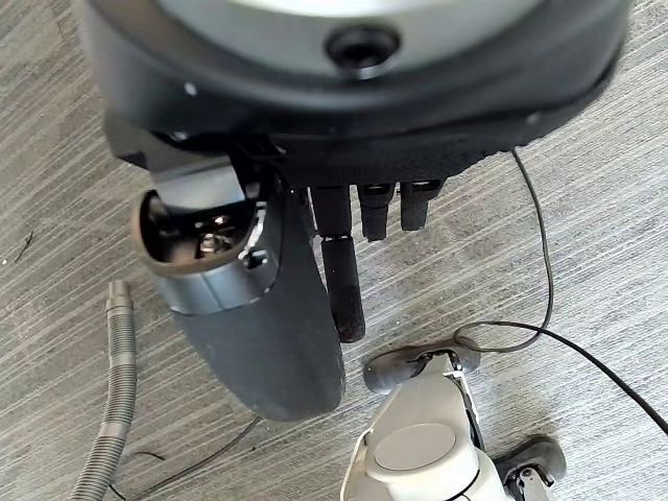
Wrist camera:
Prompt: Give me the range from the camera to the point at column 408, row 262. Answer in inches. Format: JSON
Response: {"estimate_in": 21.7}

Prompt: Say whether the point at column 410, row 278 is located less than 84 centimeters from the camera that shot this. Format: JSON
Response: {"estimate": true}

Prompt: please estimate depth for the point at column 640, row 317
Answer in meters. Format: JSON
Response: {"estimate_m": 0.481}

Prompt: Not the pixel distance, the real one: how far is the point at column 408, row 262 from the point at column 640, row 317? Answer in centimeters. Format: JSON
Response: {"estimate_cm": 36.0}

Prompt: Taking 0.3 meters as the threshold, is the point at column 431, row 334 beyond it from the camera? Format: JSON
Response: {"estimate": true}

